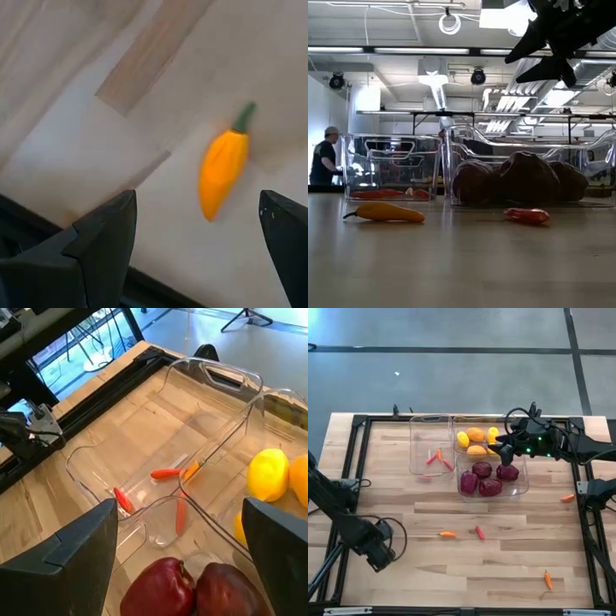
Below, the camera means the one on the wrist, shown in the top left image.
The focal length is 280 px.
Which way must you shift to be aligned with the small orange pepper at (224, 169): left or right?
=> right
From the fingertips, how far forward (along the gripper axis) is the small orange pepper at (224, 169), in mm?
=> 22
